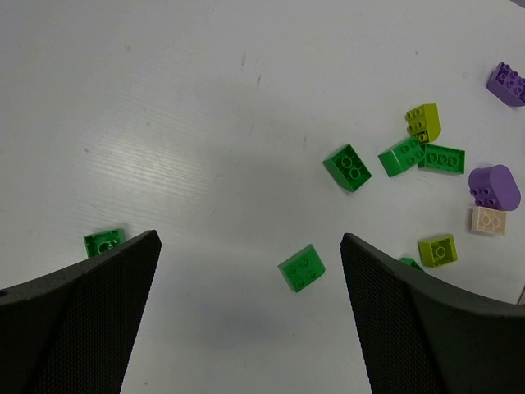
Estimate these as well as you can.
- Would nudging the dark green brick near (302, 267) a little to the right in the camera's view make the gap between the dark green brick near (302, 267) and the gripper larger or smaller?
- larger
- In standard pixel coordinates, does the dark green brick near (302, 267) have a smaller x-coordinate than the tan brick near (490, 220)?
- yes
